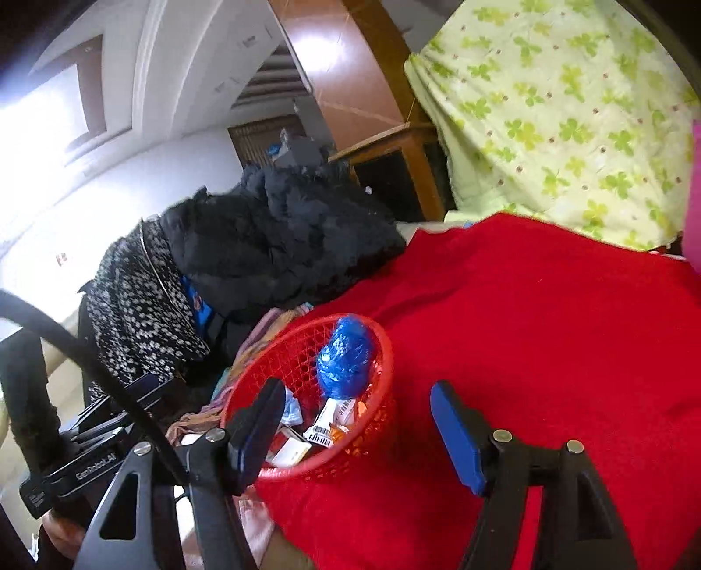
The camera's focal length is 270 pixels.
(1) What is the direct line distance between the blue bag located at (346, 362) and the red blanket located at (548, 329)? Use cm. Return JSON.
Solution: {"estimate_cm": 33.9}
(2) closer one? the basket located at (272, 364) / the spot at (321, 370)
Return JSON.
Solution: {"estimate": "spot at (321, 370)"}
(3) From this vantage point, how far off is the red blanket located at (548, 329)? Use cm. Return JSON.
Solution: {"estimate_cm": 36.6}
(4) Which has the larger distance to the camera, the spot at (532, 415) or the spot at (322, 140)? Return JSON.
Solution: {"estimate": "spot at (322, 140)"}
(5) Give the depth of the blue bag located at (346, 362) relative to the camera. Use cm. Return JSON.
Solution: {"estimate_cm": 30.1}
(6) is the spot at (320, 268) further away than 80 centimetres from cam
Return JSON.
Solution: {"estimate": false}
